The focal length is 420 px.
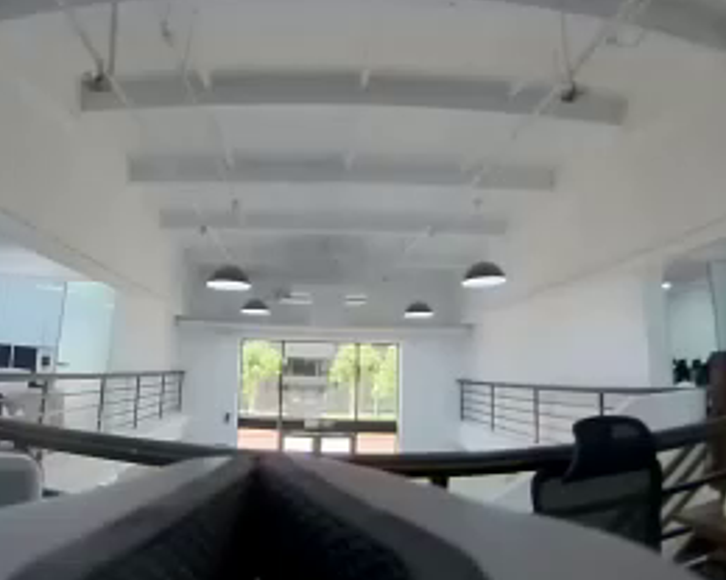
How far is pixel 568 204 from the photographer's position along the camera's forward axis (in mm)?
5221

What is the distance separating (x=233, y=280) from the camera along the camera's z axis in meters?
4.459

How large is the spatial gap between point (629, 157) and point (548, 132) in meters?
0.909

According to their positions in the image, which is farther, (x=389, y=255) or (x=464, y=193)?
(x=389, y=255)

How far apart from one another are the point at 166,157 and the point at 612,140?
5227 mm

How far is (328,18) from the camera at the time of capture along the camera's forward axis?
8.999 feet

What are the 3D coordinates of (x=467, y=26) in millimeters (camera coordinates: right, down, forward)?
(877, -1970, 2900)

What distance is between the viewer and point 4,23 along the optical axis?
1.972 meters

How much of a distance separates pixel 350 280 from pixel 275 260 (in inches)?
49.36

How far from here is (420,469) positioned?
1305 mm

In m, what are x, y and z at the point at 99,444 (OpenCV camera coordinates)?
(-0.813, 0.522, 1.150)

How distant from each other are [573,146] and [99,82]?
193.48 inches

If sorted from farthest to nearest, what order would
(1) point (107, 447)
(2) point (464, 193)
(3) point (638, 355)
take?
1. (2) point (464, 193)
2. (3) point (638, 355)
3. (1) point (107, 447)

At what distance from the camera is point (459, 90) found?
3.727m

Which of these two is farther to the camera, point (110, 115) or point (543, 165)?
point (543, 165)

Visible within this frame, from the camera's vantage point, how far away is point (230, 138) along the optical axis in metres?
4.276

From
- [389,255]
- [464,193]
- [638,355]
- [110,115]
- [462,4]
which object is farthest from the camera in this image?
[389,255]

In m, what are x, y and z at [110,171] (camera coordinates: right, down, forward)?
(-2.822, -1.324, 4.061)

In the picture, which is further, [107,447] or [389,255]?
[389,255]

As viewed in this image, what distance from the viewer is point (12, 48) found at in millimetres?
2180

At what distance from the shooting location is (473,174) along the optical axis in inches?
206.55

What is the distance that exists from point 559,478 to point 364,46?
10.485ft

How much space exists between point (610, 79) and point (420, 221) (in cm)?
314.6
